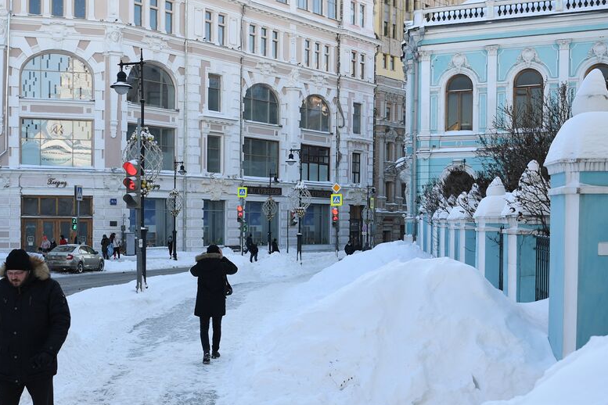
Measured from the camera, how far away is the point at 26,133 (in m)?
43.1

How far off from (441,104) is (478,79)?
2.15m

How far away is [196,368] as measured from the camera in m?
10.7

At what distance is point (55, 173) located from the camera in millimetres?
42788

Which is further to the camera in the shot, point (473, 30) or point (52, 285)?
point (473, 30)

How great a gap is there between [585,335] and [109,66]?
1618 inches

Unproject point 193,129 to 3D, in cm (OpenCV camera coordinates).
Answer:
(-750, -494, 5006)

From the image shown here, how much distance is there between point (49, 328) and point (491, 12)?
35.2 m

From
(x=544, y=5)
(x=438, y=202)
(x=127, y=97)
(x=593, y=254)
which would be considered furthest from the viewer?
(x=127, y=97)

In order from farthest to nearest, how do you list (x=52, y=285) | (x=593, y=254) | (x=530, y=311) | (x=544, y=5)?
(x=544, y=5), (x=530, y=311), (x=593, y=254), (x=52, y=285)

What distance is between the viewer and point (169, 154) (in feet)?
162

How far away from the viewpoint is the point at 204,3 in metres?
51.4

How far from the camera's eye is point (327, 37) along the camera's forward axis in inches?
2461

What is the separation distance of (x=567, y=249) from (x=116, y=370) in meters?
6.43

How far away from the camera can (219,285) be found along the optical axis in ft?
36.9

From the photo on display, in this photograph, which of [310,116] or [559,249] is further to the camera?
[310,116]

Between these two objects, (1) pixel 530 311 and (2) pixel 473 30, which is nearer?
(1) pixel 530 311

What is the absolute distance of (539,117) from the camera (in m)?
24.2

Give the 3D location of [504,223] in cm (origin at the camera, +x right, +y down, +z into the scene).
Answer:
(359, 39, 1369)

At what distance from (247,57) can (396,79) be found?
24.6m

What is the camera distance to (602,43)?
36355mm

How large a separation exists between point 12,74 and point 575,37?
99.8ft

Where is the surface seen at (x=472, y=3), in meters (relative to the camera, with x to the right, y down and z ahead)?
(8.55, -10.17, 39.60)
